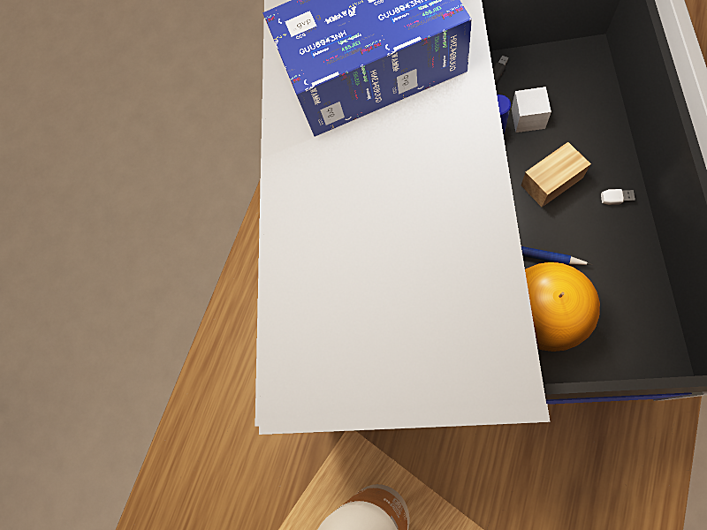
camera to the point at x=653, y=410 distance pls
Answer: 23 in
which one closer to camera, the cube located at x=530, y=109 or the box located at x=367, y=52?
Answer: The box
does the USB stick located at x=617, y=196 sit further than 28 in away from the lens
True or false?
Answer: False
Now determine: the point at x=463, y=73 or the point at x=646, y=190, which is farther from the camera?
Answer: The point at x=646, y=190
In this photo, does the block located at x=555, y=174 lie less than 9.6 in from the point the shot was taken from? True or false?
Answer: False
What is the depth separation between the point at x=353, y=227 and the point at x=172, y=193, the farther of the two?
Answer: 52 in
